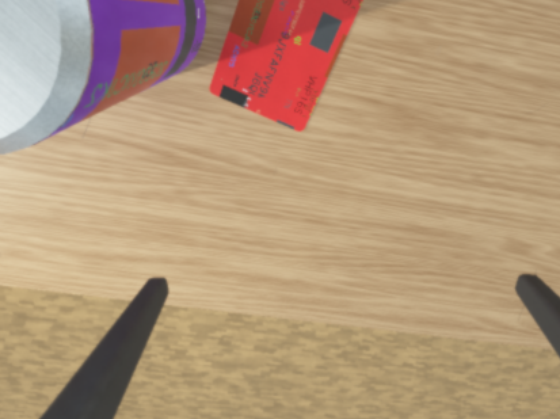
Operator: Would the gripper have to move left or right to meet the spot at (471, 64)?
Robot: right
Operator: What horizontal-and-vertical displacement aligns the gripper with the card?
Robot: 0.019 m left and 0.066 m up
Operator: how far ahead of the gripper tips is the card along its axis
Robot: approximately 0.114 m
